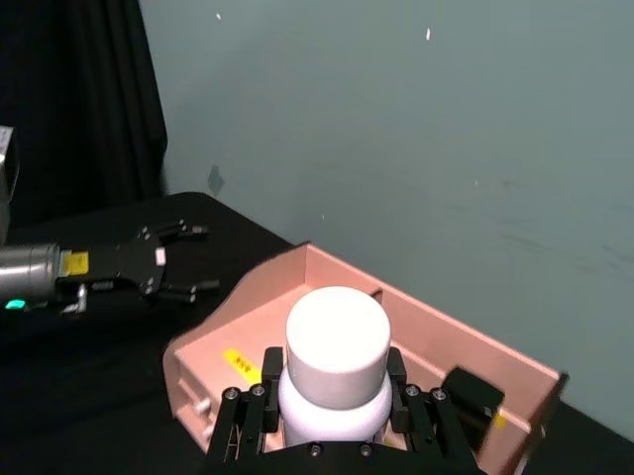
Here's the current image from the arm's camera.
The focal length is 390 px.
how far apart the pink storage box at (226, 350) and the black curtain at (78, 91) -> Approximately 83.3 cm.
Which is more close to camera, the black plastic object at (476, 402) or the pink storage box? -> The black plastic object.
